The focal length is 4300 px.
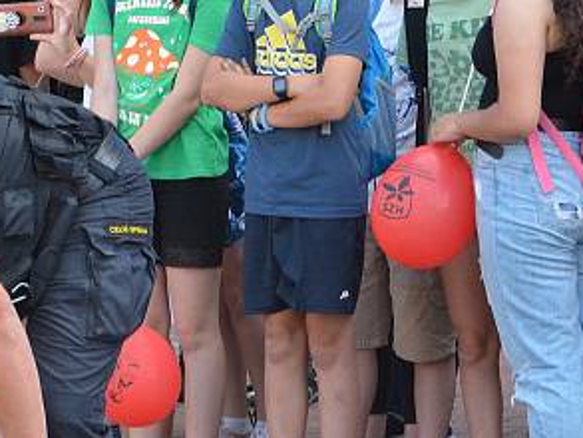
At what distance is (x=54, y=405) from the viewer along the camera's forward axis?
31.2 feet

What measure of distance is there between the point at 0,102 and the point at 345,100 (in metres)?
3.33

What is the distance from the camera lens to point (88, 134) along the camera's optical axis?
9731 mm

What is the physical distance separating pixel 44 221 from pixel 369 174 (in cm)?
356

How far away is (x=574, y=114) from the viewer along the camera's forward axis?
39.7ft

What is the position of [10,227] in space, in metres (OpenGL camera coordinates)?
(-0.60, -0.02, -9.23)

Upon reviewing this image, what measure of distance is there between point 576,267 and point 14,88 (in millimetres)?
3063

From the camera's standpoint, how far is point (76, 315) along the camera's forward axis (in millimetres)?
9651

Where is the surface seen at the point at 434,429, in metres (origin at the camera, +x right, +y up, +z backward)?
(0.46, -0.67, -13.69)

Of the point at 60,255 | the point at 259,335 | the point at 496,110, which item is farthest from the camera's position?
the point at 259,335

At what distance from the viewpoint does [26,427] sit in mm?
8808

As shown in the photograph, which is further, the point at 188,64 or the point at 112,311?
the point at 188,64

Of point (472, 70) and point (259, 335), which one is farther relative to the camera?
point (259, 335)

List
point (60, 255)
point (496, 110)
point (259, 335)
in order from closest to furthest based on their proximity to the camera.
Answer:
point (60, 255), point (496, 110), point (259, 335)

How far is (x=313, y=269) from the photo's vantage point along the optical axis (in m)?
12.8

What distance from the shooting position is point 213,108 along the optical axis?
13.5m

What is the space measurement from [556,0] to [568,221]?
2.11ft

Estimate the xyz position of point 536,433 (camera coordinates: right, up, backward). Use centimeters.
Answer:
(69, -60, -1216)

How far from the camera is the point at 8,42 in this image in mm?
15154

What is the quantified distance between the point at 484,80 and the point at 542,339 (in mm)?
956

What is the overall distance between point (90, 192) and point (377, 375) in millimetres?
4801

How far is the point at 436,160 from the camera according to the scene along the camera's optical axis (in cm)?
1243

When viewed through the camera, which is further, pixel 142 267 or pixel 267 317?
pixel 267 317
